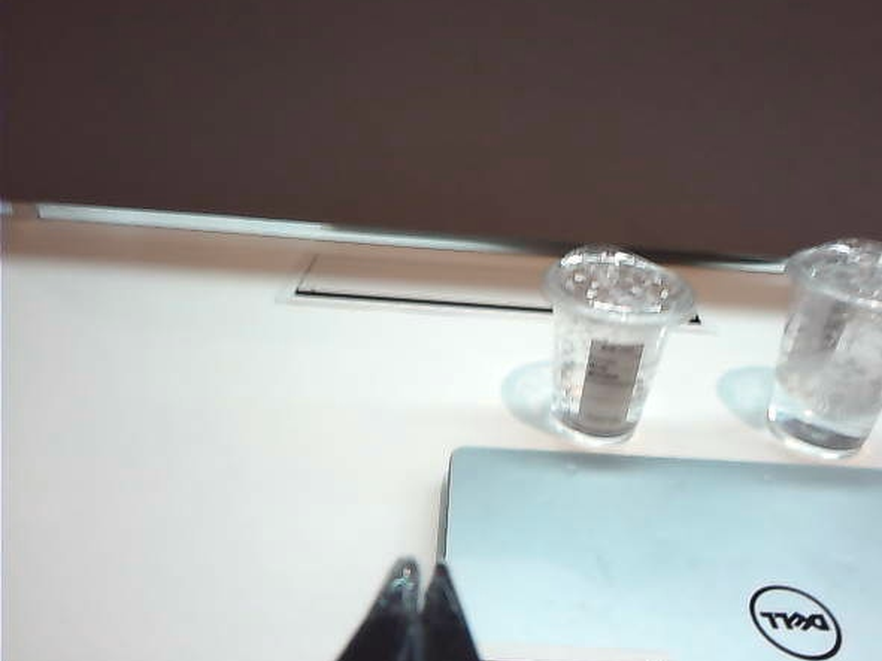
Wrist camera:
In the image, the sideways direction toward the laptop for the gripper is right.
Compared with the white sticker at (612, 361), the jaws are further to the left in the image.
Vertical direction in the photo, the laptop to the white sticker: up.
